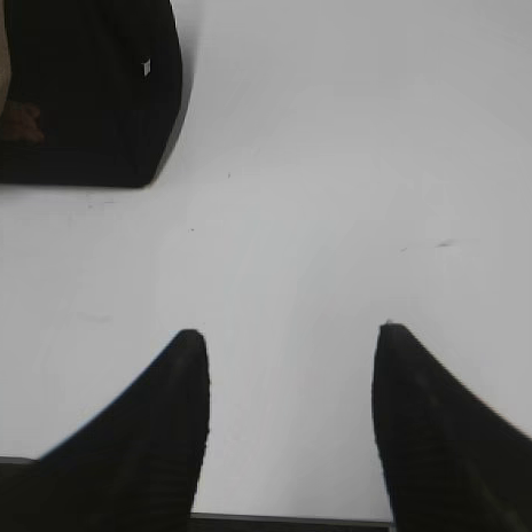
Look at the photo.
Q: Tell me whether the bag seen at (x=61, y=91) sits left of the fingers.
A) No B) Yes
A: B
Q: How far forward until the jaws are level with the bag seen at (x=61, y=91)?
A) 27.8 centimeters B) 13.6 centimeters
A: A
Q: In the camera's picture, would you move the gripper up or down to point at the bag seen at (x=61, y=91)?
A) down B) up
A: B
